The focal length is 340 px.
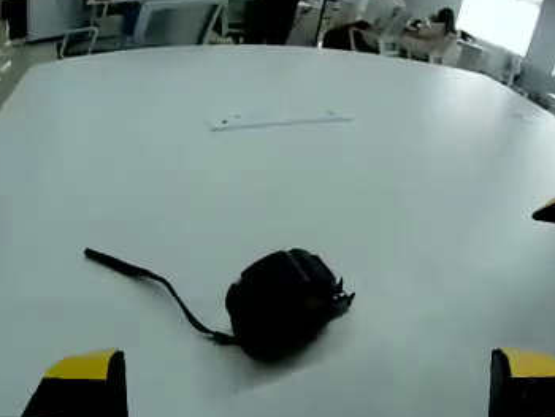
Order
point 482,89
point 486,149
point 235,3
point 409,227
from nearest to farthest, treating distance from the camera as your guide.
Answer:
1. point 409,227
2. point 486,149
3. point 482,89
4. point 235,3

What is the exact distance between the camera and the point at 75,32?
86.35 inches

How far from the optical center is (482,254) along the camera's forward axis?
15.43 inches

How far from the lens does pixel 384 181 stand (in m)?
0.499

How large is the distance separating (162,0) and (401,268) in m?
1.101

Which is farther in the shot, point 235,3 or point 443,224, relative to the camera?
point 235,3

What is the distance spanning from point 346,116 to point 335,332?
0.498 meters

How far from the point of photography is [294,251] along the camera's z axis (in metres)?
0.256

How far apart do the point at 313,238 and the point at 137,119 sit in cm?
39.0

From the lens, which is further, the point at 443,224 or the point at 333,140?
the point at 333,140

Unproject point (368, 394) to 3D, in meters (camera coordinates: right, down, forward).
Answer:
(0.072, 0.158, 0.245)

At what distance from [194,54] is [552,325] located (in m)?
1.041

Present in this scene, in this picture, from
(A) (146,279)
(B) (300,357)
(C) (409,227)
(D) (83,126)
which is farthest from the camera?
(D) (83,126)

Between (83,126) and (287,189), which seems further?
(83,126)

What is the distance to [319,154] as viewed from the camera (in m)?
0.535

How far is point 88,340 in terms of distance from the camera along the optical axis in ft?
0.815

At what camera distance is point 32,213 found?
1.136ft

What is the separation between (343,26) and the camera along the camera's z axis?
2926 millimetres

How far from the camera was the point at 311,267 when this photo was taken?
249 mm

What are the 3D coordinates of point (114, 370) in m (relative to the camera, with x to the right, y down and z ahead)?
(-0.050, 0.049, 0.084)

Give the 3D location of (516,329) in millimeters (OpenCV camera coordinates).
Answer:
(270, 146, 297)

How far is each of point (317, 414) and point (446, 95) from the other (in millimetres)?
1070

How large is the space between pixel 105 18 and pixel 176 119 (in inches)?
135.10
